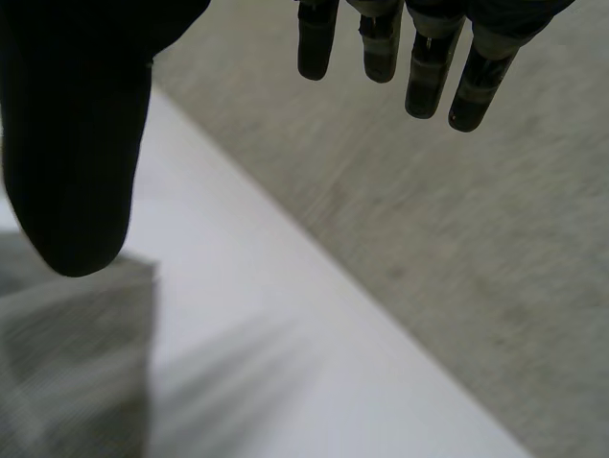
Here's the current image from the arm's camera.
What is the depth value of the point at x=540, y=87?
56.8 cm

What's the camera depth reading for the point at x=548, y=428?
61.5 cm

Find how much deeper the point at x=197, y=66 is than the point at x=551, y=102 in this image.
30.0 cm

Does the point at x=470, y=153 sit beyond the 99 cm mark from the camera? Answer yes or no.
No

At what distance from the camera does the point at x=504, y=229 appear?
61.2 cm

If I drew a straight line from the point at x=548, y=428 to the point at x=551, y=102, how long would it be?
51.9 cm

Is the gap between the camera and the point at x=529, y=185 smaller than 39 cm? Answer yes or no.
No

